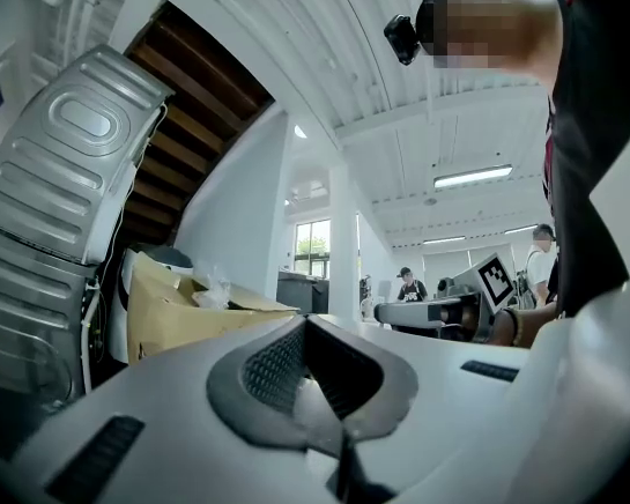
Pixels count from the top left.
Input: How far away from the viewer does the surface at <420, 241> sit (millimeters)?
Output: I'd say 4002 millimeters.
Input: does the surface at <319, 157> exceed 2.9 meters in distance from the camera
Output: No.
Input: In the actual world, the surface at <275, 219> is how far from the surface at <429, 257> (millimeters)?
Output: I'd say 4967 millimeters.
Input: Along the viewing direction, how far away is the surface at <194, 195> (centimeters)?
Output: Its depth is about 159.3 centimeters.
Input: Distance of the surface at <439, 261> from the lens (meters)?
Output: 4.371 meters.
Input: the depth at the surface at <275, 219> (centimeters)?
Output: About 98.4 centimeters from the camera.
